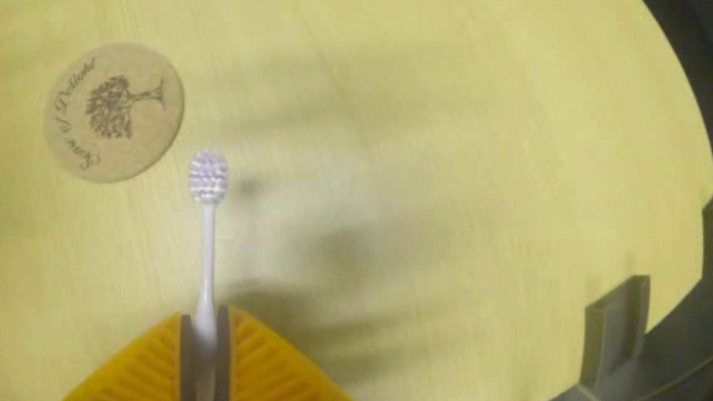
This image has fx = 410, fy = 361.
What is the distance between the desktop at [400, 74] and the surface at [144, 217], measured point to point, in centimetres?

17.7

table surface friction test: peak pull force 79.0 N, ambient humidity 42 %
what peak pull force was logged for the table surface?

The logged peak pull force was 79.0 N.

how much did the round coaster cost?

The photo doesn't show a price, so I can't tell what it cost.

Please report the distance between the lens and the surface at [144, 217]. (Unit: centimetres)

19.7

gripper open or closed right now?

Closed on something

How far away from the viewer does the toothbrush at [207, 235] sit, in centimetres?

14.5

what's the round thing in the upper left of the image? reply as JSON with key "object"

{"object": "coaster with a tree print"}

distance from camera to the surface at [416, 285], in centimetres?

21.9

